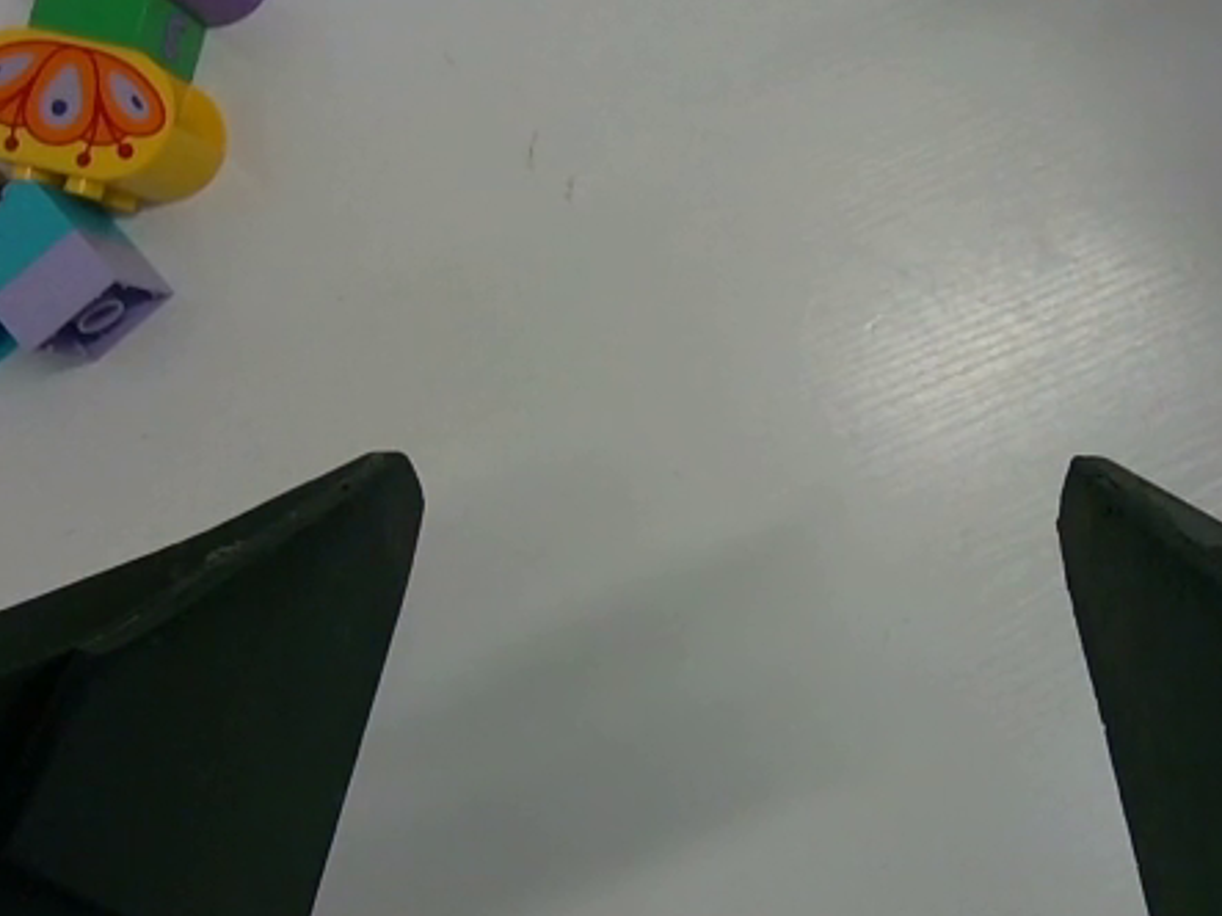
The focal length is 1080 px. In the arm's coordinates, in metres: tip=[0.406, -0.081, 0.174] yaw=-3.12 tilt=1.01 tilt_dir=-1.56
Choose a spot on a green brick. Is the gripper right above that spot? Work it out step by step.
Green brick: at (95, 6)
Where the gripper would land: (746, 486)
Offset right in the image ≈ -0.185 m
Offset up in the image ≈ 0.136 m
Image right, in the arm's axes = (cos(yaw), sin(yaw)) = (cos(-3.12), sin(-3.12)) = (-1.000, -0.022)
Image up, in the arm's axes = (-sin(yaw), cos(yaw)) = (0.022, -1.000)
Move = offset right × image right + offset up × image up = -0.185 × (-1.000, -0.022) + 0.136 × (0.022, -1.000) = (0.188, -0.132) m
Goal = tip + move = (0.406, -0.081) + (0.188, -0.132) = (0.594, -0.213) m
Distance to move = √(0.188² + (-0.132)²) = 0.230 m
Lined up (within 0.02 m)? 0.230 ≥ 0.02, so no
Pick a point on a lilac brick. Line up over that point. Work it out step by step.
Lilac brick: at (89, 291)
Where the gripper would land: (746, 486)
Offset right in the image ≈ -0.182 m
Offset up in the image ≈ 0.054 m
Image right, in the arm's axes = (cos(yaw), sin(yaw)) = (cos(-3.12), sin(-3.12)) = (-1.000, -0.022)
Image up, in the arm's axes = (-sin(yaw), cos(yaw)) = (0.022, -1.000)
Move = offset right × image right + offset up × image up = -0.182 × (-1.000, -0.022) + 0.054 × (0.022, -1.000) = (0.183, -0.050) m
Goal = tip + move = (0.406, -0.081) + (0.183, -0.050) = (0.589, -0.131) m
Distance to move = √(0.183² + (-0.050)²) = 0.190 m
Already lined up (within 0.02 m)? 0.190 ≥ 0.02, so no
